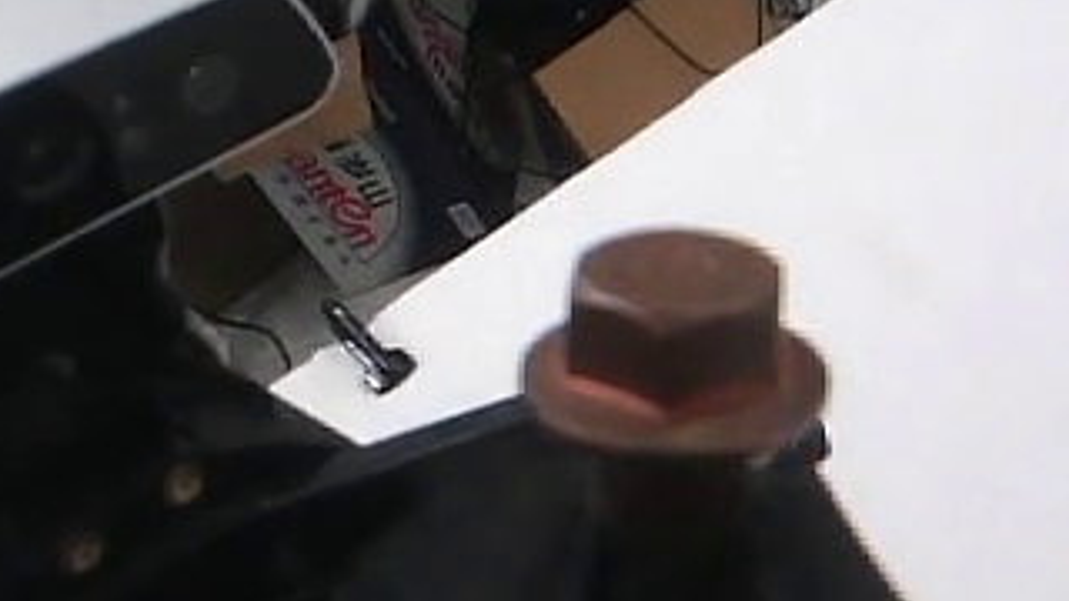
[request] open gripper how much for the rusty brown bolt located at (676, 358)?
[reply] about 1.8 cm
